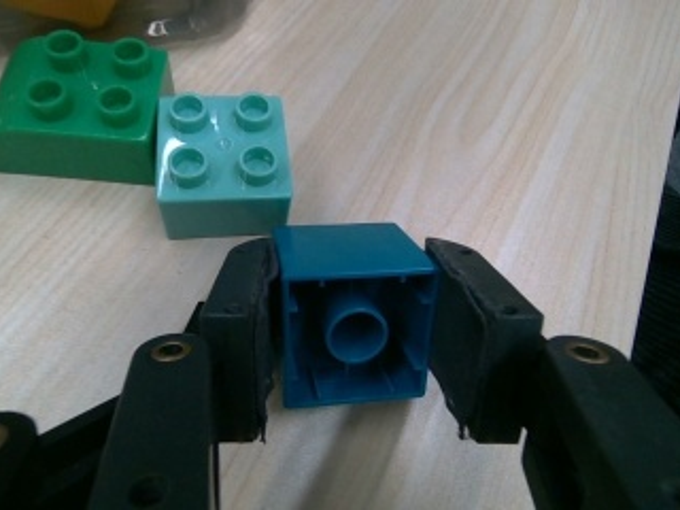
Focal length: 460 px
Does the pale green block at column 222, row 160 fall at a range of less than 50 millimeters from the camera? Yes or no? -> no
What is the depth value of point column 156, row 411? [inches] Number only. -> 2.2
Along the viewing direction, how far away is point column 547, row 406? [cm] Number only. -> 7.0
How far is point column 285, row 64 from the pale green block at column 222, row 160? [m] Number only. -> 0.061
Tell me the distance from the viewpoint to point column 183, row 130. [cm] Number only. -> 11.1
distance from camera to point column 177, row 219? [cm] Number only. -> 11.2
